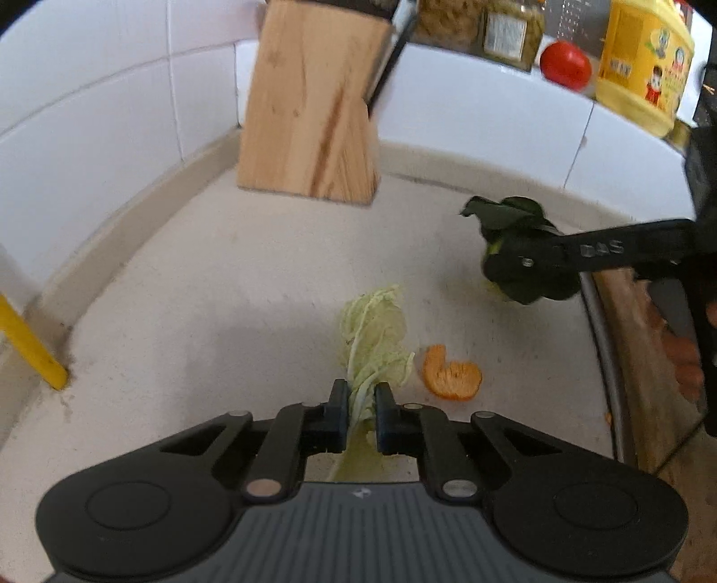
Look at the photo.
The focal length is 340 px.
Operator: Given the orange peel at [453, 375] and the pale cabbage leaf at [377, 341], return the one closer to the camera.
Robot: The pale cabbage leaf is in front.
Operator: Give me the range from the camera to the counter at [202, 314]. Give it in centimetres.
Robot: That's 22.4 centimetres.
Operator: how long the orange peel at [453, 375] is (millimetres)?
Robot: Approximately 39 millimetres.
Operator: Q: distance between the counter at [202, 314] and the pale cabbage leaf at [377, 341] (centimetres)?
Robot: That's roughly 14.1 centimetres.
